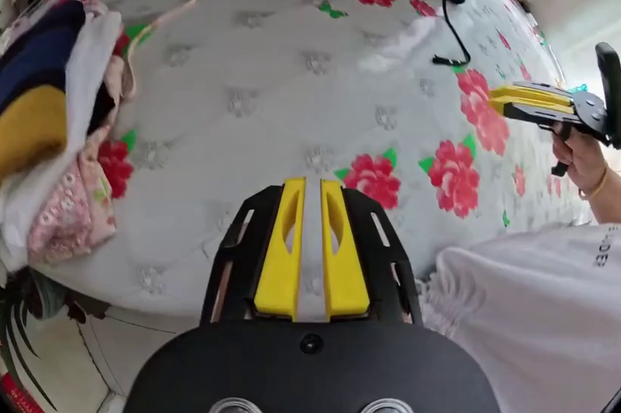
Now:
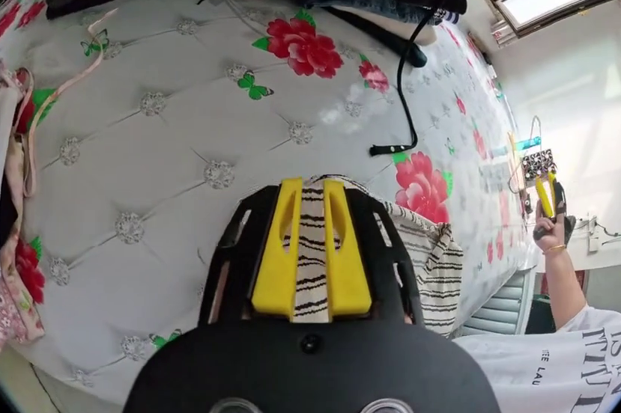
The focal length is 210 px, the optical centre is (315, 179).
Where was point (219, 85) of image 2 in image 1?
[304, 10]
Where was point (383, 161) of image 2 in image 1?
[445, 70]
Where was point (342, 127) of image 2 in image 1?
[407, 41]
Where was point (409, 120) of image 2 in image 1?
[460, 44]
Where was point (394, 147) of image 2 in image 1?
[452, 61]
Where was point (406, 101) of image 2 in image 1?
[455, 29]
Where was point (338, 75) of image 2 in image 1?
[394, 6]
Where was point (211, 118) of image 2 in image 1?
[305, 29]
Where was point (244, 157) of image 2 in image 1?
[336, 54]
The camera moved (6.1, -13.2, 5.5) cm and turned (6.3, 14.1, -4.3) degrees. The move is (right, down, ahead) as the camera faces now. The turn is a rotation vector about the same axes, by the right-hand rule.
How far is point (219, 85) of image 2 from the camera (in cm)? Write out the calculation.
In image 1: (304, 10)
Lens distortion: too large to triangulate
Estimated depth ~ 25.6 cm
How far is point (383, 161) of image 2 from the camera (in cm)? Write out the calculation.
In image 1: (445, 70)
Lens distortion: too large to triangulate
Estimated depth ~ 37.8 cm
